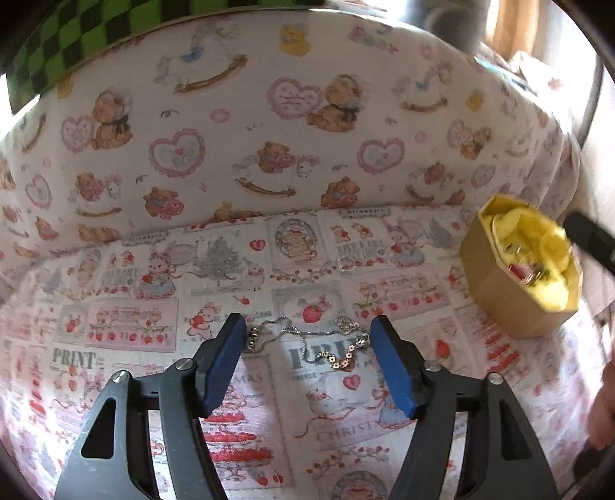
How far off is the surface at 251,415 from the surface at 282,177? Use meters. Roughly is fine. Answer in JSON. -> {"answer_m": 0.14}
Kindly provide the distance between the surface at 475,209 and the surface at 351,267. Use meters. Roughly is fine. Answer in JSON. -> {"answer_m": 0.18}
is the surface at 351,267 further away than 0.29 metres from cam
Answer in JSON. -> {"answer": false}
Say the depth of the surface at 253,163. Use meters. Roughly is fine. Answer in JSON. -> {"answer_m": 0.14}
